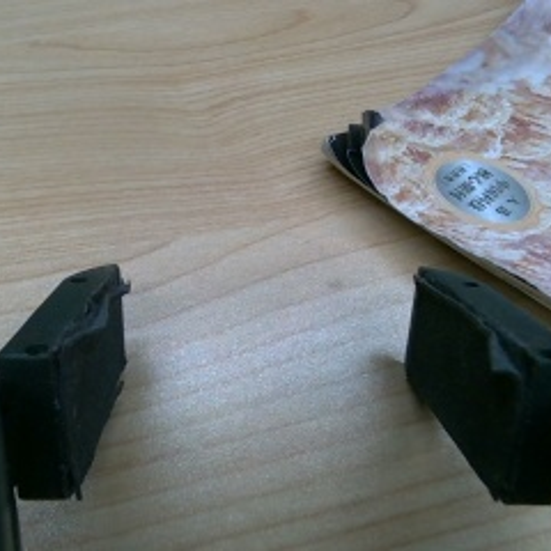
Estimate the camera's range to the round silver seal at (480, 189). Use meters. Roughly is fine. About 0.13 m from the camera.
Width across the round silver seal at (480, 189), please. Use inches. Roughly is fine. Somewhere near 1 in.
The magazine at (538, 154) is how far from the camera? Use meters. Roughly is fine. It's about 0.14 m away.
